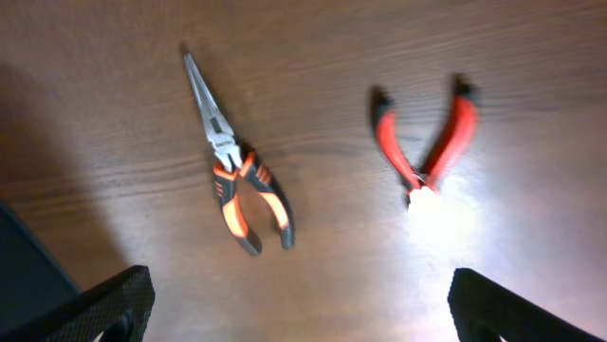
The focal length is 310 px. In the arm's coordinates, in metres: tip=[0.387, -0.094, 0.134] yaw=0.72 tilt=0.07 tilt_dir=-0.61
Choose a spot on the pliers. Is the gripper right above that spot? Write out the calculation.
Pliers: pixel (230, 167)
Going straight down, the gripper lands at: (298, 122)
Offset right in the image ~ -0.048 m
Offset up in the image ~ -0.029 m
Image right, in the arm's axes = (cos(yaw), sin(yaw)) = (cos(0.72), sin(0.72)) = (0.752, 0.659)
Image up, in the arm's axes = (-sin(yaw), cos(yaw)) = (-0.659, 0.752)
Move = offset right * image right + offset up * image up = -0.048 * (0.752, 0.659) + (-0.029) * (-0.659, 0.752) = (-0.017, -0.053) m
Goal = tip + move = (0.387, -0.094) + (-0.017, -0.053) = (0.370, -0.147) m
Length of the move = sqrt((-0.017)**2 + (-0.053)**2) = 0.056 m
Lined up (within 0.02 m)? 0.056 >= 0.02, so no
